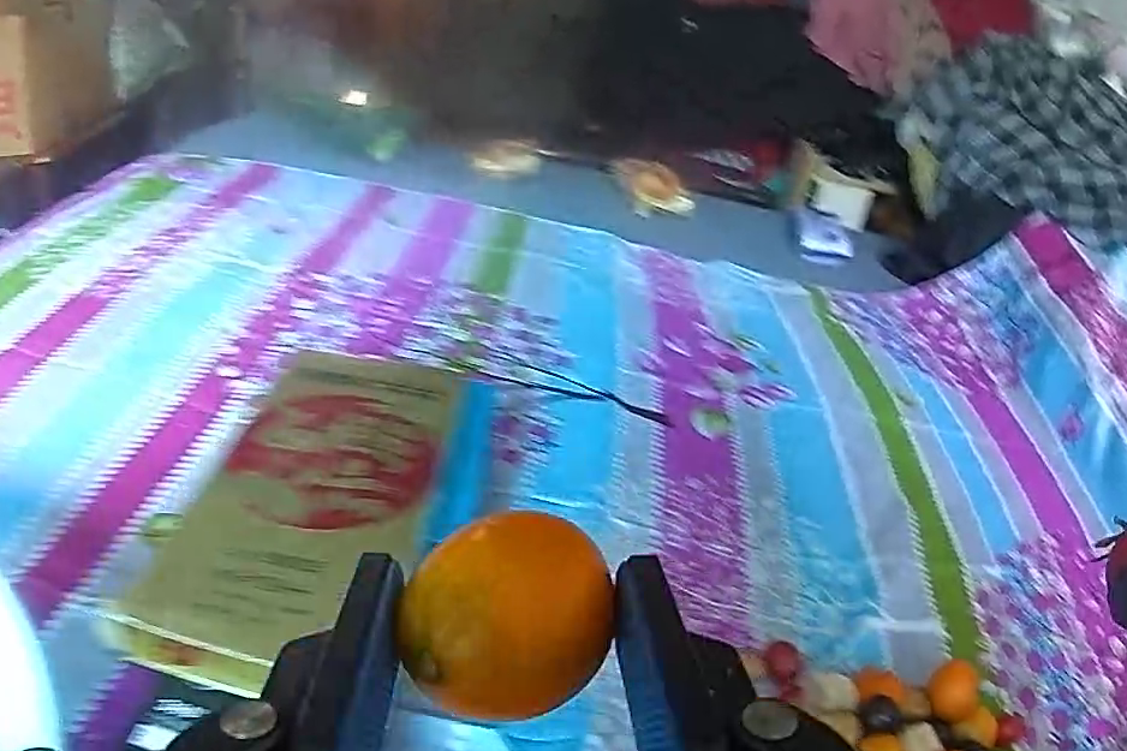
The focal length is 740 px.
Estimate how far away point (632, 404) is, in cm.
60.0
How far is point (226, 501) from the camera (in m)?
0.297
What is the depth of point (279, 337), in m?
0.585
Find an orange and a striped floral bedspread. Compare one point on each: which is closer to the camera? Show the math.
Orange: at (506, 618), depth ≈ 10.3 cm
Striped floral bedspread: at (893, 477), depth ≈ 56.6 cm
Comparison: 10.3 < 56.6
Closer: orange
